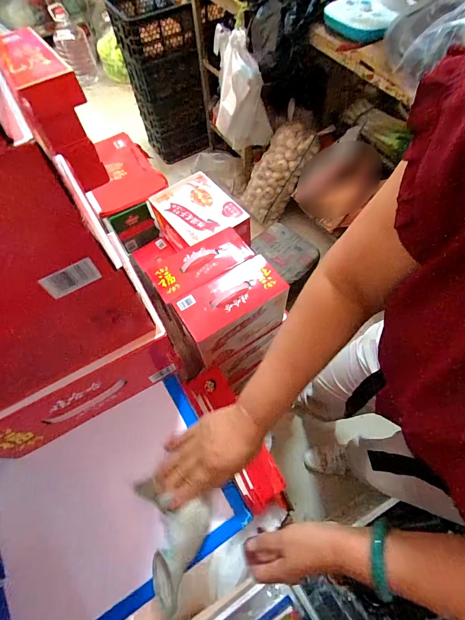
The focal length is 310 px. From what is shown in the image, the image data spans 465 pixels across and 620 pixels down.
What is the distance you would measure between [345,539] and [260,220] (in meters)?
1.495

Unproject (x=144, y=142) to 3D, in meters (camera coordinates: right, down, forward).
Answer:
(-0.606, -1.153, 2.155)

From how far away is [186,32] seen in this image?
1539 millimetres

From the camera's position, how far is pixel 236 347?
2.986ft

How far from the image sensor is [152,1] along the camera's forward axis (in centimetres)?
154.6

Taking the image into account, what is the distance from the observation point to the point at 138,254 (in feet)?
3.751

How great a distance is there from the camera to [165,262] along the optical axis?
2.743ft

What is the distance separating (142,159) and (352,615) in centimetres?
144.6

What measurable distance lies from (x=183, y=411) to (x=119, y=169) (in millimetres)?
1021

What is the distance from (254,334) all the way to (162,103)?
1.616 m

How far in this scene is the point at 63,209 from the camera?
0.214m

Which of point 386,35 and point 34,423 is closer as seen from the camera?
point 34,423

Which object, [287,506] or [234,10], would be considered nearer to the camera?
[287,506]

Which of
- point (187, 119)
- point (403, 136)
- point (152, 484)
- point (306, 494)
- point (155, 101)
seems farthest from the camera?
point (187, 119)

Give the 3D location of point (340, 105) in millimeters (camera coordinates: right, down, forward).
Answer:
(566, -1070, 1639)

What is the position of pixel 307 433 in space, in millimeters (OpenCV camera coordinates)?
(291, 478, 1209)

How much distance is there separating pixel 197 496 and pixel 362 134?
5.423ft

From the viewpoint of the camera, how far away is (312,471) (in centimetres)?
110.6

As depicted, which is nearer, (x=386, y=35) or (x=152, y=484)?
(x=152, y=484)

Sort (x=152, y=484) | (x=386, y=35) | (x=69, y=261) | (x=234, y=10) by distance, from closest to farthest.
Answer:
(x=69, y=261) → (x=152, y=484) → (x=386, y=35) → (x=234, y=10)

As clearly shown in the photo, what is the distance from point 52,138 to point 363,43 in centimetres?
94.5

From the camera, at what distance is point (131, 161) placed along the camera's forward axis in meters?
1.167

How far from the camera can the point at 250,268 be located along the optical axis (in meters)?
0.827
